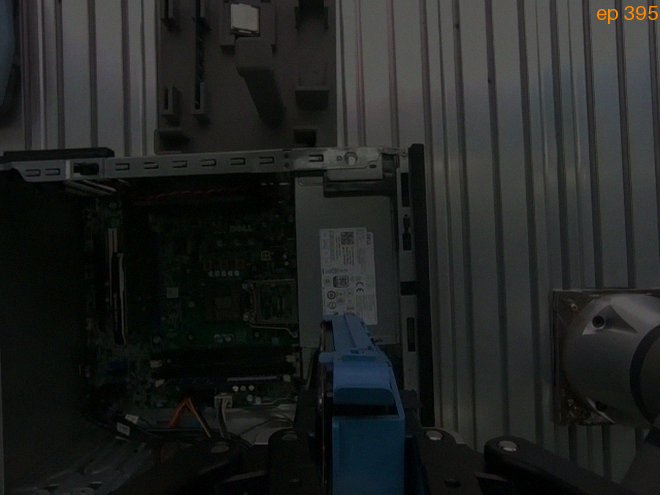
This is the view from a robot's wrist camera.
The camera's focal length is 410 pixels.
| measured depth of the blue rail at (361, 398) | 12.2 centimeters. |
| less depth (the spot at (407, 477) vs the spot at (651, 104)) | The spot at (407, 477). |
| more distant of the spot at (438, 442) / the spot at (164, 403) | The spot at (164, 403). |
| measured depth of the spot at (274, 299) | 46.0 centimeters. |
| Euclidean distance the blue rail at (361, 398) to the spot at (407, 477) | 2.6 centimeters. |
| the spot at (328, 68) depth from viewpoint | 48.3 centimeters. |
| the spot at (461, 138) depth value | 49.4 centimeters. |
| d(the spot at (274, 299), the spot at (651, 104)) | 51.1 centimeters. |
